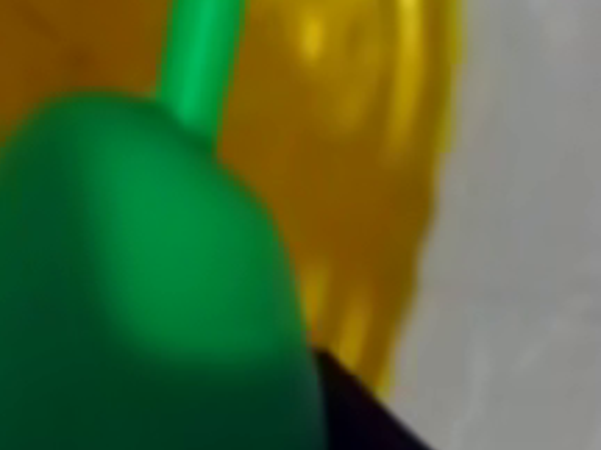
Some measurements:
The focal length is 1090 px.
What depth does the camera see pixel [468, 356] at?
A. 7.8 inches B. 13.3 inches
B.
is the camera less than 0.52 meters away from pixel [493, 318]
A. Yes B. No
A.
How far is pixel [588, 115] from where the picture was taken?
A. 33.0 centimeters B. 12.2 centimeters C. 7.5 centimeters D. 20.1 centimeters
A.
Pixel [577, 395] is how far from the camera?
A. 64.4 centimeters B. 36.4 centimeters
B.
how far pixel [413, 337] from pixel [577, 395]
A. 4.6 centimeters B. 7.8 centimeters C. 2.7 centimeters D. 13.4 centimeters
B.
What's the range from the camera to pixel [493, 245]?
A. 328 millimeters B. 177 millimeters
A.
